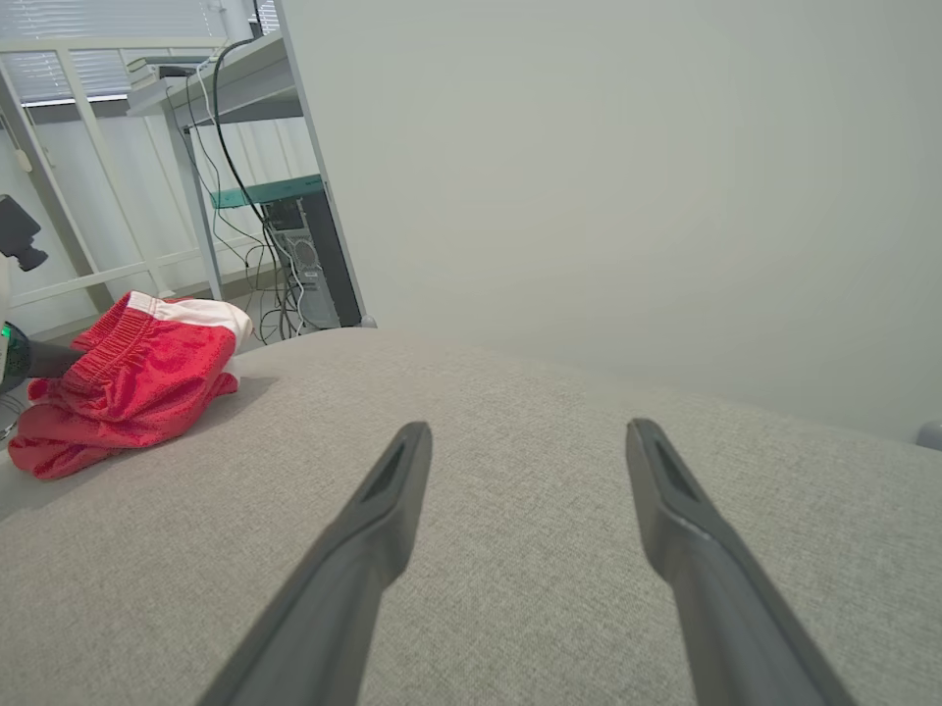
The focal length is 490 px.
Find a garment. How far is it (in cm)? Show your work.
Pixel: (132, 395)
Edges: (84, 332), (170, 437)
Span in the image = sqrt((170 - 84)**2 + (437 - 332)**2) = 136 px
True span ~ 9.5 cm
Distance from the camera = focal length * true span / span in the image = 490 * 9.5 / 136 = 34.2 cm
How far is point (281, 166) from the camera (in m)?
2.185
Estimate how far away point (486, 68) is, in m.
0.623
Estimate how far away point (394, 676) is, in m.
0.153
